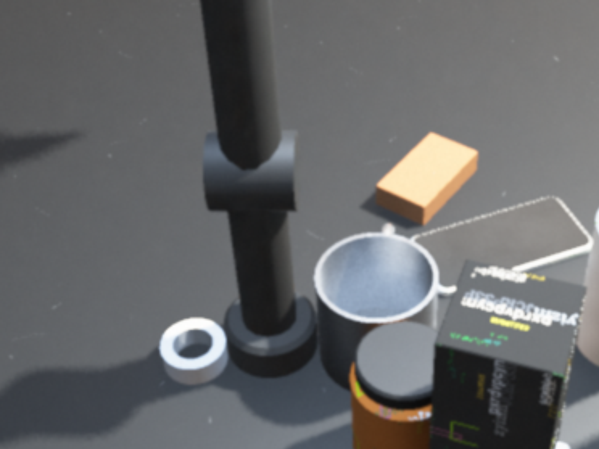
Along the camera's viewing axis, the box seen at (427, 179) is 36.8 in out.
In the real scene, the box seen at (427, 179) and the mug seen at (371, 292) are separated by 5.7 in, point to point.
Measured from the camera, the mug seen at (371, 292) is 33.1 in away.
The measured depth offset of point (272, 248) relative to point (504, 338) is 6.9 in.
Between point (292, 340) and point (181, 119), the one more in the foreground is point (292, 340).
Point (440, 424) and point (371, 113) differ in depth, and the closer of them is point (440, 424).
